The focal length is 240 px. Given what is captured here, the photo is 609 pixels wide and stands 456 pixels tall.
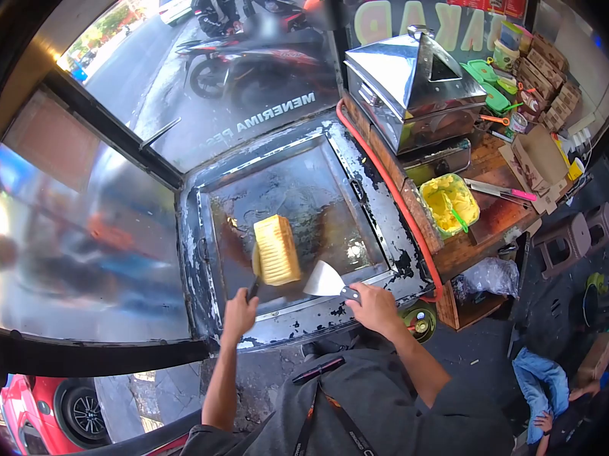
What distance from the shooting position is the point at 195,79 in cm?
211.5

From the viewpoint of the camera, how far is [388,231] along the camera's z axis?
621 mm

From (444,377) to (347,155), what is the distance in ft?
2.214

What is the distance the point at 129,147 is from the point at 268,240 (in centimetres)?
55.9

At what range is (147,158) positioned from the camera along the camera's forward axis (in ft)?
2.142

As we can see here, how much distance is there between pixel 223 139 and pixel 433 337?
153.1 cm

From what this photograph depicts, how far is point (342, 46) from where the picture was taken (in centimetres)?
54.4

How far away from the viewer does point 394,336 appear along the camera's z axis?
1.201 ft

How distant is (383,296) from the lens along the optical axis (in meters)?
0.418

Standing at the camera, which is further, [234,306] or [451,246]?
[451,246]

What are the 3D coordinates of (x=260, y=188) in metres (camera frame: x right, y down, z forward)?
(-0.148, -0.135, 0.776)

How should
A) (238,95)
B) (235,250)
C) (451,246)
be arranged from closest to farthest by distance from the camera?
(451,246) < (235,250) < (238,95)

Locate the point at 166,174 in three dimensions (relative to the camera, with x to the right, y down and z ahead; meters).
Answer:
(-0.522, -0.202, 0.762)

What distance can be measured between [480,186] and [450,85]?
0.340m

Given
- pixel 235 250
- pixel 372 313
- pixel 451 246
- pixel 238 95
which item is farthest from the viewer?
pixel 238 95

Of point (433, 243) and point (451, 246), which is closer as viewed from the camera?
point (433, 243)

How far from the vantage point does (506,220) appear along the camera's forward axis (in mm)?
518

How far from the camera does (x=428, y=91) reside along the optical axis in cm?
39.4

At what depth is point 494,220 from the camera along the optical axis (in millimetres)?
530

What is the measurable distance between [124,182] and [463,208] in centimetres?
118.8

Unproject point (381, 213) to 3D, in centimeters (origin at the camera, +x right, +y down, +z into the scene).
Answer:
(21.9, -4.0, 64.2)

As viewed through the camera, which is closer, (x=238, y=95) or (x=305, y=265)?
(x=305, y=265)

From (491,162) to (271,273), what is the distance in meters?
0.818
